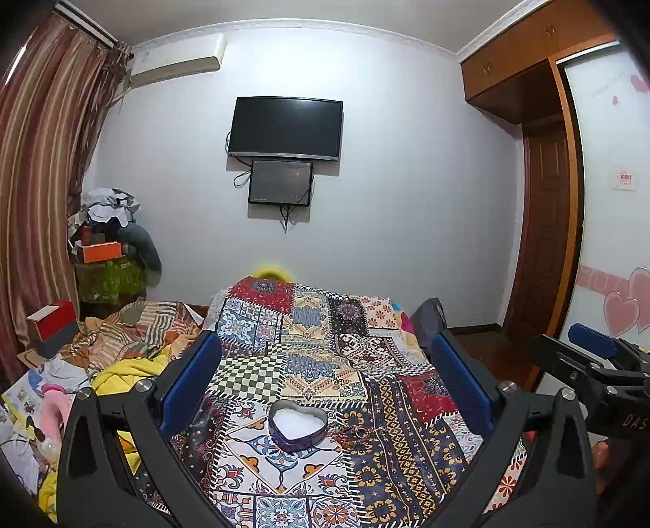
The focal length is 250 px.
> which one is more distant the bed at <308, 358> or the surface at <433, 258>
the surface at <433, 258>
> How much further away from here is the surface at <482, 314> than the surface at <191, 231>?
~0.37 m
> Which is farther out, the surface at <432, 59> or the surface at <117, 278>?
the surface at <432, 59>
> What's the distance between the bed at <308, 358> and the surface at <432, 59>?
~2.29 m
